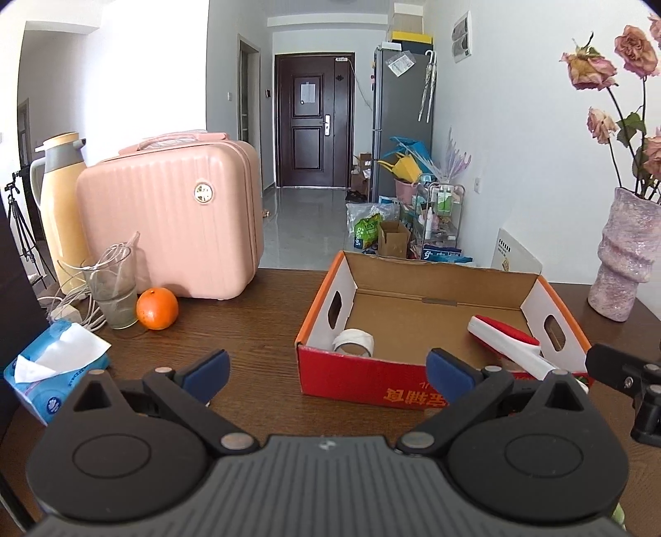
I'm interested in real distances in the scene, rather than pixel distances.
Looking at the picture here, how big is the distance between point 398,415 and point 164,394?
10.30 inches

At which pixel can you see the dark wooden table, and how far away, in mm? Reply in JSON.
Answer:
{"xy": [248, 331], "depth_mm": 402}

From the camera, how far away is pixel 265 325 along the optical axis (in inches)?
16.22

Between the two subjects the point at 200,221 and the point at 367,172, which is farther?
the point at 367,172

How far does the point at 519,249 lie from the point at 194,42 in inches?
109.74

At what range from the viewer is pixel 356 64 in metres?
3.683

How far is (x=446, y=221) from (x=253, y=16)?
11.176 ft

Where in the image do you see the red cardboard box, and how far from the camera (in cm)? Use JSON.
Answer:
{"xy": [372, 382], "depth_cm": 27.5}

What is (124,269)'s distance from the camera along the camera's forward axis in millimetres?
379

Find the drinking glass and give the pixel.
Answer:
[112, 293]

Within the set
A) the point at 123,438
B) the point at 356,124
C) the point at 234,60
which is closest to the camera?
the point at 123,438

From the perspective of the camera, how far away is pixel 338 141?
428.3cm

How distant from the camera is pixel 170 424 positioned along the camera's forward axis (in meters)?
0.059

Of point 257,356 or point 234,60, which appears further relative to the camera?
point 234,60

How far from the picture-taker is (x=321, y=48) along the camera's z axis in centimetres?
358.0

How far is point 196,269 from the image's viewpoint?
0.421m

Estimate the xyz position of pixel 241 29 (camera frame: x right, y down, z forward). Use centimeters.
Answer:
(-96.0, -271.8, 251.1)

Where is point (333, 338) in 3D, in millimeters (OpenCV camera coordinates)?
(6, 74, 357)

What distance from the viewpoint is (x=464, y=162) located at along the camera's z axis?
5.953ft

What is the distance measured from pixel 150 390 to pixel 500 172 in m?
1.645
